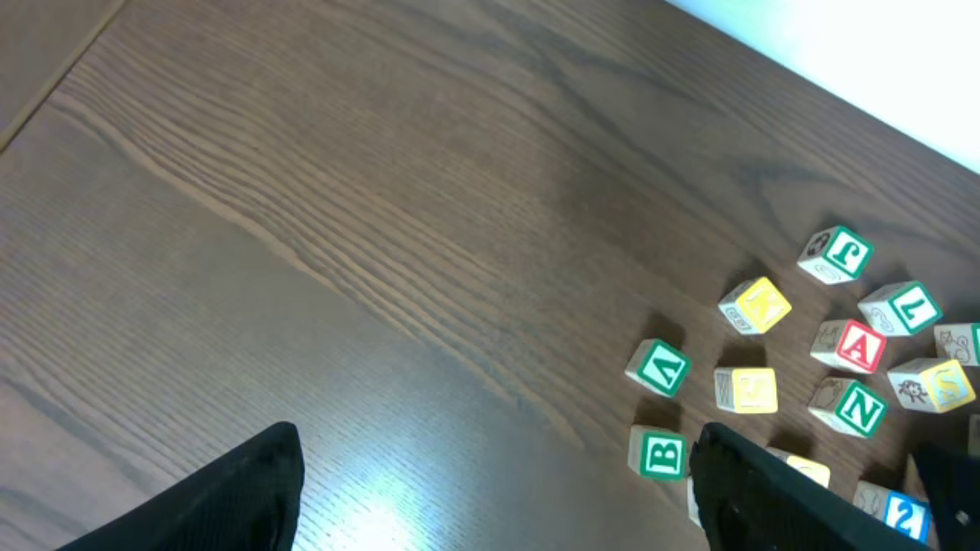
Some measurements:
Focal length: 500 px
What's the horizontal offset of the green-edged cube at x=659, y=366 from the tool tip in this view? -> 4.5 inches to the right
How far should the end effector advance along its axis to be level with the green-edged cube at x=659, y=366? -> 8.3 inches
What's the camera's distance to the yellow block at x=763, y=305? -> 13.8 inches
what's the side-to-side gap from the fingers to the yellow block at x=763, y=305 -> 7.5 inches to the right
